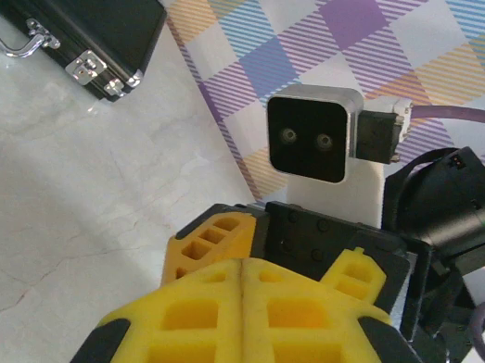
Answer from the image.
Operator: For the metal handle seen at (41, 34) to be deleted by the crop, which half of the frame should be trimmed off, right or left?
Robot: Left
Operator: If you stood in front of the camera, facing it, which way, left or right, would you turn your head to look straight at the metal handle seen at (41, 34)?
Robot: Right
